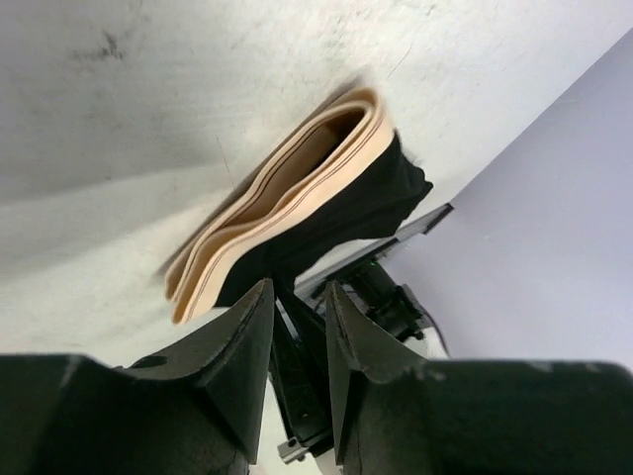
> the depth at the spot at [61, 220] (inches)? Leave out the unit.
5.0
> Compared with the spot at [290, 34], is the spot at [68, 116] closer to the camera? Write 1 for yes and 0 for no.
1
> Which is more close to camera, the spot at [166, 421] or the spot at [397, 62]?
spot at [166, 421]
